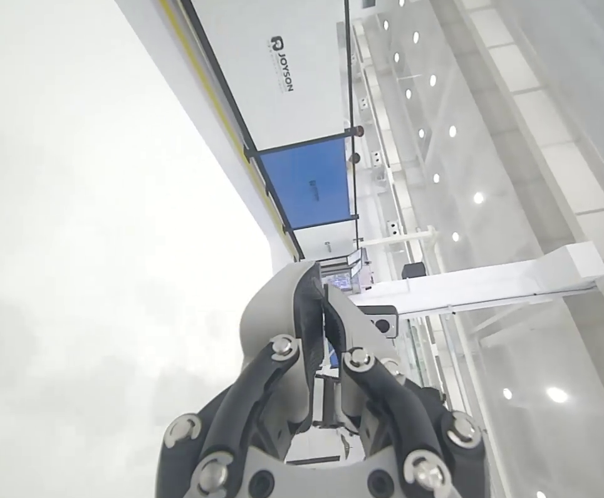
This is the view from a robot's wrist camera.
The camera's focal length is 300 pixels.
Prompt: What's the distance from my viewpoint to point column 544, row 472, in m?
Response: 3.236 m.

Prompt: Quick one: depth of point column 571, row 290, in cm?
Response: 289.9 cm.

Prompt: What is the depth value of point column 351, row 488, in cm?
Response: 5.5 cm.

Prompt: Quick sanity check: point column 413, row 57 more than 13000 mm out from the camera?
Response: No.

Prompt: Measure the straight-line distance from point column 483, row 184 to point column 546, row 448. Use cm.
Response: 384.2 cm.

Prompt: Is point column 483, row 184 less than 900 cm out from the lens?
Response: Yes.

